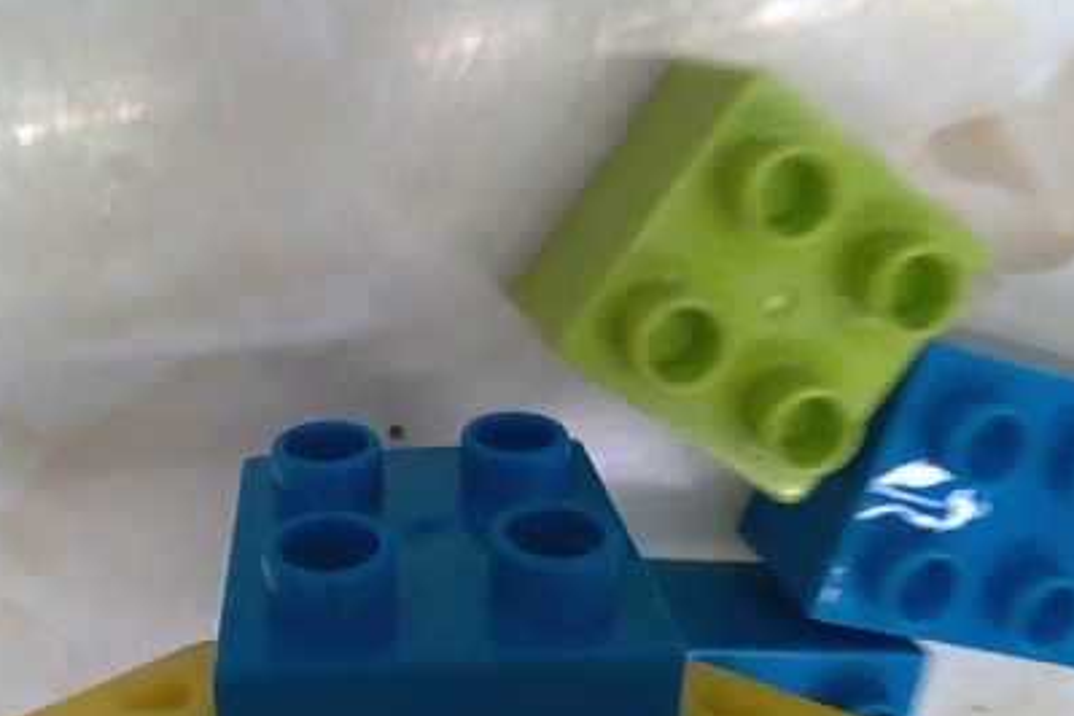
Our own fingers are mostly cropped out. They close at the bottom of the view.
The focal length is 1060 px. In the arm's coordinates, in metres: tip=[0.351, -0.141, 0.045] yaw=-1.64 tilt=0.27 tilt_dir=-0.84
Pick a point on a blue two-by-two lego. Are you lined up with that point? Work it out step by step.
Blue two-by-two lego: at (442, 615)
Spot straight below the gripper: (446, 712)
Gap right in the picture ≈ -0.003 m
Gap up in the picture ≈ 0.019 m
Picture right, in the arm's axes = (cos(yaw), sin(yaw)) = (cos(-1.64), sin(-1.64)) = (-0.069, -0.998)
Picture up, in the arm's axes = (-sin(yaw), cos(yaw)) = (0.998, -0.069)
Move = gap right * picture right + gap up * picture up = -0.003 * (-0.069, -0.998) + 0.019 * (0.998, -0.069) = (0.019, 0.002) m
Target = tip + move = (0.351, -0.141) + (0.019, 0.002) = (0.370, -0.139) m
Distance to move = sqrt(0.019^2 + 0.002^2) = 0.019 m
Lined up (within 0.02 m)? 0.019 < 0.02, so yes
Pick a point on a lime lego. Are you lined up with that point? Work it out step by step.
Lime lego: at (752, 278)
Spot straight below the gripper: (446, 712)
Gap right in the picture ≈ 0.030 m
Gap up in the picture ≈ 0.036 m
Picture right, in the arm's axes = (cos(yaw), sin(yaw)) = (cos(-1.64), sin(-1.64)) = (-0.069, -0.998)
Picture up, in the arm's axes = (-sin(yaw), cos(yaw)) = (0.998, -0.069)
Move = gap right * picture right + gap up * picture up = 0.030 * (-0.069, -0.998) + 0.036 * (0.998, -0.069) = (0.034, -0.032) m
Target = tip + move = (0.351, -0.141) + (0.034, -0.032) = (0.385, -0.173) m
Distance to move = sqrt(0.034^2 + (-0.032)^2) = 0.047 m
Lined up (within 0.02 m)? 0.047 >= 0.02, so no
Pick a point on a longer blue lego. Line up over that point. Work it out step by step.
Longer blue lego: at (1061, 520)
Spot straight below the gripper: (446, 712)
Gap right in the picture ≈ 0.069 m
Gap up in the picture ≈ 0.009 m
Picture right, in the arm's axes = (cos(yaw), sin(yaw)) = (cos(-1.64), sin(-1.64)) = (-0.069, -0.998)
Picture up, in the arm's axes = (-sin(yaw), cos(yaw)) = (0.998, -0.069)
Move = gap right * picture right + gap up * picture up = 0.069 * (-0.069, -0.998) + 0.009 * (0.998, -0.069) = (0.004, -0.069) m
Target = tip + move = (0.351, -0.141) + (0.004, -0.069) = (0.355, -0.210) m
Distance to move = sqrt(0.004^2 + (-0.069)^2) = 0.069 m
Lined up to begin with (within 0.02 m)? 0.069 >= 0.02, so no
